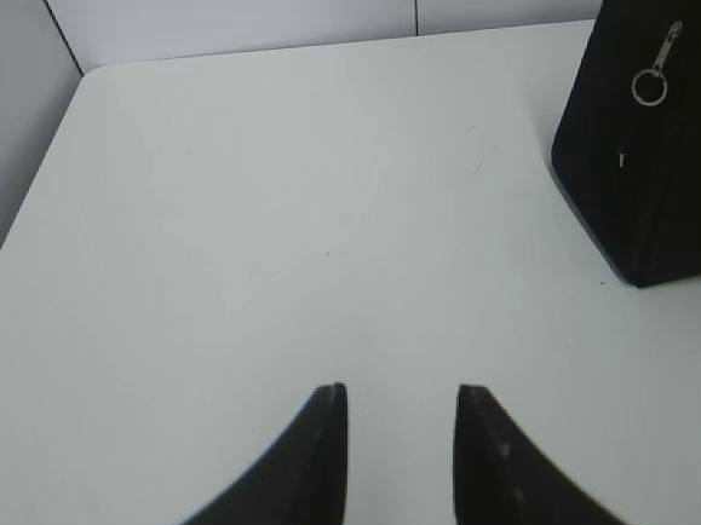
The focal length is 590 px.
fingertips to the zipper at 655,69, forward component along the tool axis only, in cm? Number only. -> 26.6
right of the claw: the zipper at 655,69? Reply YES or NO. -> YES.
